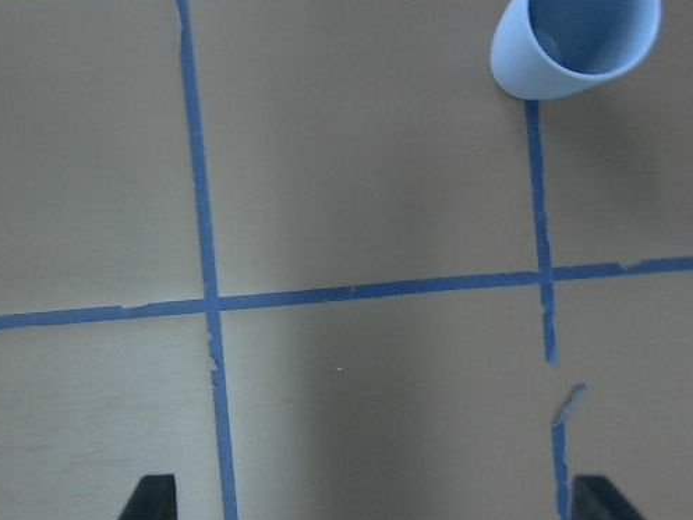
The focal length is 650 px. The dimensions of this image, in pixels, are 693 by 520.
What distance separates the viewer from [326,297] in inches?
18.29

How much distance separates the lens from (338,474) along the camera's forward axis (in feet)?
1.553

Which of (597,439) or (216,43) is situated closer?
(216,43)

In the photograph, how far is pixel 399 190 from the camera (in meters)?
0.462

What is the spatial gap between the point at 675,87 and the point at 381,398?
304 millimetres

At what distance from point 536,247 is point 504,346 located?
0.075 m

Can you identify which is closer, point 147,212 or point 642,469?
point 147,212

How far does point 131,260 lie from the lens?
45.6cm

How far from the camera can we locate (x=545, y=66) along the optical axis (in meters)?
0.369

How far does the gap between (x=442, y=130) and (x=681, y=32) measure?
0.183 meters

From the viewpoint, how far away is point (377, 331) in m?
0.468

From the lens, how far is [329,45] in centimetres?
45.3

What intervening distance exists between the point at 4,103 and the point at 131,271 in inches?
5.69

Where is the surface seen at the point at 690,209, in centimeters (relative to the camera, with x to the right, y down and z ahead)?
(24.6, -3.6, 47.4)

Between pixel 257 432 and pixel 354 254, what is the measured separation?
0.146 m

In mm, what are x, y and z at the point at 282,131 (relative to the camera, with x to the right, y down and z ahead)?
(-45, -90, 455)

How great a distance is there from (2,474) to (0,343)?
0.095m

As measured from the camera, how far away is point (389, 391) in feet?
1.546

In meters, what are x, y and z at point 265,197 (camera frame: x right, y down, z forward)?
(-0.057, -0.044, 0.458)

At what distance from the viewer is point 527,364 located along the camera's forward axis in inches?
18.70

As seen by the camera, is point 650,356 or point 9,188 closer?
point 9,188
